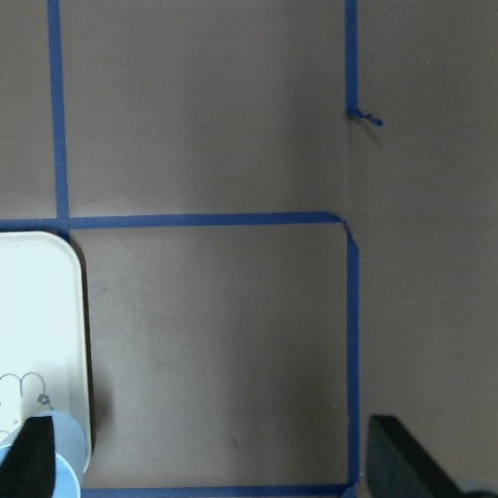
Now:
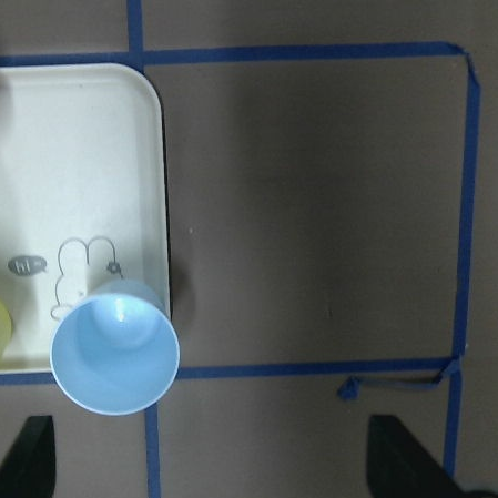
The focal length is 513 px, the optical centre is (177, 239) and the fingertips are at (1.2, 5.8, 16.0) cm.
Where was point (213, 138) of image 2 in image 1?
[128, 290]
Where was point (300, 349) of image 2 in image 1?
[210, 475]
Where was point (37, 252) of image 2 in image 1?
out of view
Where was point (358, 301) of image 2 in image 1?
[261, 432]
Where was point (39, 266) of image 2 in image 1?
out of view
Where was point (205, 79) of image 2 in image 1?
[121, 241]
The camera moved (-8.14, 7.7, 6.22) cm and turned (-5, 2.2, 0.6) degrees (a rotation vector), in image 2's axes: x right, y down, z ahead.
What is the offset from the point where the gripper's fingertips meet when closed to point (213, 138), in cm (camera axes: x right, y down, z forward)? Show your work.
In image 1: (128, 290)
Lens distortion: small
Corrected for the turn = (128, 290) rotated by (5, -2.2, -0.6) degrees = (109, 246)
Parallax in y = 246 - 138 = 108 px
Pixels from centre = 246 - 239 = 7 px
Depth = (focal length * move down - pixels from centre * move ahead) / parallax = (513 * 7.7 - 7 * 6.22) / 108 = (3950.1 - 43.54) / 108 = 3906.56 / 108 = 36.2 cm
Right of the camera = (x - centre x) * depth / focal length = (213 - 177) * 36.2 / 513 = 2.5 cm
Down from the camera = (y - centre y) * depth / focal length = (138 - 239) * 36.2 / 513 = -7.1 cm
Offset = (right, down, depth) - fingertips = (2.5, -7.1, 36.2) - (1.2, 5.8, 16.0) = (1.3, -12.9, 20.2) cm
Between the fingers? no
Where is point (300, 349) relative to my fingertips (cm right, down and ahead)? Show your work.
In image 1: (210, 475)
Lens distortion: small
Corrected for the turn = (210, 475) rotated by (5, -2.2, -0.6) degrees = (192, 422)
Parallax in x = 192 - 300 = -108 px
Pixels from centre = 192 - 177 = 15 px
Depth = (focal length * move right - pixels from centre * move ahead) / parallax = (513 * (-8.14) - 15 * 6.22) / (-108) = (-4175.82 - 93.3) / (-108) = -4269.12 / (-108) = 39.5 cm
Right of the camera = (x - centre x) * depth / focal length = (300 - 177) * 39.5 / 513 = 9.5 cm
Down from the camera = (y - centre y) * depth / focal length = (349 - 239) * 39.5 / 513 = 8.5 cm
Offset = (right, down, depth) - fingertips = (9.5, 8.5, 39.5) - (1.2, 5.8, 16.0) = (8.3, 2.7, 23.5) cm
Between the fingers? no
